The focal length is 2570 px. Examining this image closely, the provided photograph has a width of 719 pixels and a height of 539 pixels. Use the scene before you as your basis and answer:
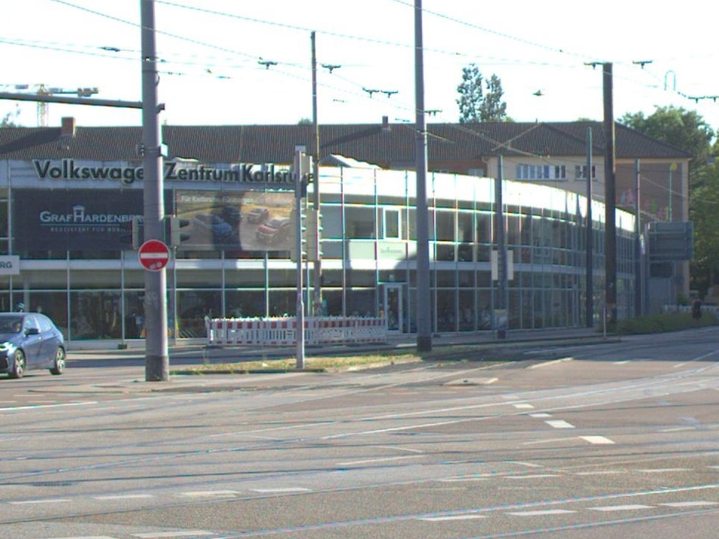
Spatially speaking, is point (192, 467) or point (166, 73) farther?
point (166, 73)

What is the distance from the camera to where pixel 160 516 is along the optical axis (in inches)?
726

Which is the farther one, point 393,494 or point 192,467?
point 192,467

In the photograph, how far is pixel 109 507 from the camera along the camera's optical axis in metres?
19.1

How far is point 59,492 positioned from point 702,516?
18.3 feet

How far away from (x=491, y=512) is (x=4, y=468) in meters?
6.75

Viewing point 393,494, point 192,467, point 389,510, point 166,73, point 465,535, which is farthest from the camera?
point 166,73

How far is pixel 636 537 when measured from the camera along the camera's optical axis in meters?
16.4

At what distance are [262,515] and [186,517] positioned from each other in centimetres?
55

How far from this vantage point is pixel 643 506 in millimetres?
18723

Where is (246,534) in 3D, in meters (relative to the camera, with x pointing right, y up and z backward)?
(-0.75, -1.74, -16.99)

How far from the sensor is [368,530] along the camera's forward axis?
16.9m

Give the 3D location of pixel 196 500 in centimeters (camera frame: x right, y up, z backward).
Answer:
(-127, -178, -1989)

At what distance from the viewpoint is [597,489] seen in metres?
20.3

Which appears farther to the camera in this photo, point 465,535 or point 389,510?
point 389,510

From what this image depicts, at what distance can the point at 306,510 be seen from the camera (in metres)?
18.8

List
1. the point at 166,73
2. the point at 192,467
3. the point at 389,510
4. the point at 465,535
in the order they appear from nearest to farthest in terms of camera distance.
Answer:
the point at 465,535 < the point at 389,510 < the point at 192,467 < the point at 166,73

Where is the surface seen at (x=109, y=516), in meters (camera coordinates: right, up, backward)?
(-1.81, -1.78, -18.56)

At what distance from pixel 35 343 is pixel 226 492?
3472cm

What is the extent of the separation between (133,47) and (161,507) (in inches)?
1079

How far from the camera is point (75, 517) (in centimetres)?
1852

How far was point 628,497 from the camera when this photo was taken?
19844 millimetres

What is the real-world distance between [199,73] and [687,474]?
2887 centimetres
